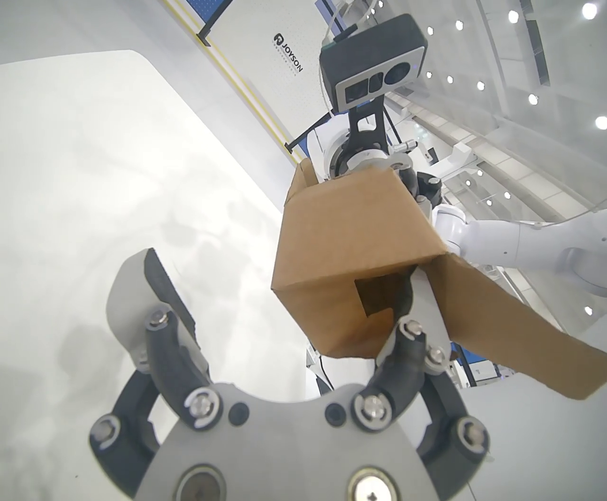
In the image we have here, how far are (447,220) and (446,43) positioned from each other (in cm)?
639.1

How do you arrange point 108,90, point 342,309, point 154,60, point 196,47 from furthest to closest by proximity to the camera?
1. point 196,47
2. point 154,60
3. point 108,90
4. point 342,309

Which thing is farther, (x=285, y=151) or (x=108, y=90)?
(x=285, y=151)

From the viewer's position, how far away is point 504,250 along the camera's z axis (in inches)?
15.58

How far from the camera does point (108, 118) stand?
29.8 cm

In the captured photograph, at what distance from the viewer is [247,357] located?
330 millimetres

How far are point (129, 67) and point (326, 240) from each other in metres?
0.50

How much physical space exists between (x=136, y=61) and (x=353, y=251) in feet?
1.79

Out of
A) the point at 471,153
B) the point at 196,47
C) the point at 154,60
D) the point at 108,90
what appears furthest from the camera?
the point at 471,153

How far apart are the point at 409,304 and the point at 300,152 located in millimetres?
3225

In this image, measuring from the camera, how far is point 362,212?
0.13 meters

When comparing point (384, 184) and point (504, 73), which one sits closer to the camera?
point (384, 184)

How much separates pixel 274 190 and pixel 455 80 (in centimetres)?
554.9

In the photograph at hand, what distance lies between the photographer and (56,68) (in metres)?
0.26

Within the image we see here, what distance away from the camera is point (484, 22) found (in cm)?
329.8

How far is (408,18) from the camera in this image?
0.14m

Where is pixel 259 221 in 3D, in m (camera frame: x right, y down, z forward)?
(-0.070, -0.076, 0.516)

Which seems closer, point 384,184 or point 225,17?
point 384,184

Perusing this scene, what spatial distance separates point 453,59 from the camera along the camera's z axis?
4.34 m

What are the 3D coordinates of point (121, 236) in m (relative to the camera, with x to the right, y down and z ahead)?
(-0.193, -0.021, 0.253)

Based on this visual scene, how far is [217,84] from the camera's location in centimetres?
212.4

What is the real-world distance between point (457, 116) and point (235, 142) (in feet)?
18.43

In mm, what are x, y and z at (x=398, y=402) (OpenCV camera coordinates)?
(29, 39, 59)
